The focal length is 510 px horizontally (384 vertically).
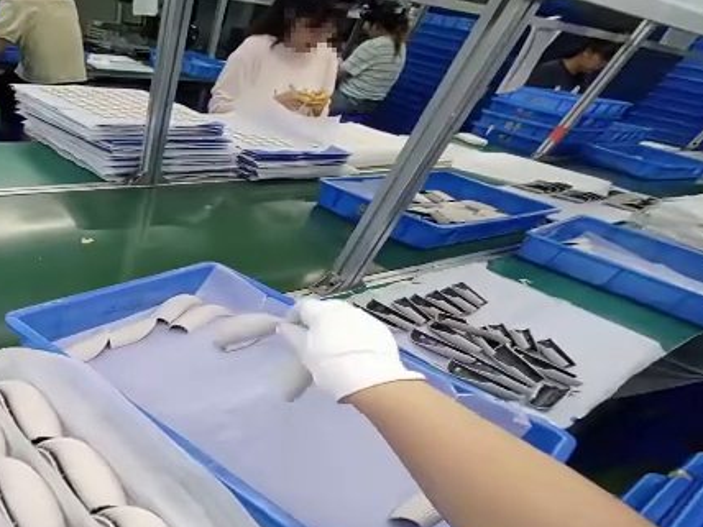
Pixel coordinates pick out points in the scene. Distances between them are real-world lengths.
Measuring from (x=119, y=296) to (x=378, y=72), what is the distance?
3686 millimetres

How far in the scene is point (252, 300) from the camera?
2.462 ft

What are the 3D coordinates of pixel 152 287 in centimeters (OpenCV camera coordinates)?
(-26.5, 3.2, 69.5)

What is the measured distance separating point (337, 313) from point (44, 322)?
33.0cm

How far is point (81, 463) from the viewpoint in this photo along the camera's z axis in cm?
35.0

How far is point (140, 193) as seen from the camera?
1239mm

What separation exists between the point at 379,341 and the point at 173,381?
262 mm

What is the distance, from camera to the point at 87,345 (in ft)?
1.846

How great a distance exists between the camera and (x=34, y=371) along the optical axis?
0.428m

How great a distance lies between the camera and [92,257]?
53.85 inches

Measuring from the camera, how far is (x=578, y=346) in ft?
3.381

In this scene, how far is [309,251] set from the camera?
6.801ft

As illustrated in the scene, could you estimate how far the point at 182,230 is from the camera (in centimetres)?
150.8

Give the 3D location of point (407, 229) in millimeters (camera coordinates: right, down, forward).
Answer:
(108, -90, 1341)

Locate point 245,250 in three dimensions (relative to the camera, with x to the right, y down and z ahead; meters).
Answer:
(-0.376, -0.079, 1.956)

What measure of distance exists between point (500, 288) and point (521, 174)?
1.167 meters
